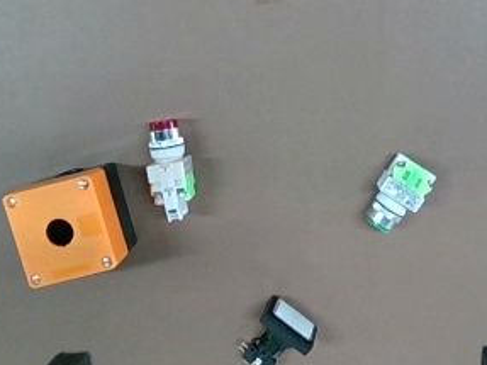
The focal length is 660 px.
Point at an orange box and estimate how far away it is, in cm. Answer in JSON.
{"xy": [73, 228], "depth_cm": 51.1}
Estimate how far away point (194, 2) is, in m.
0.56
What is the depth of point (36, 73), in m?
0.56
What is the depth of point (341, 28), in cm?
56.2
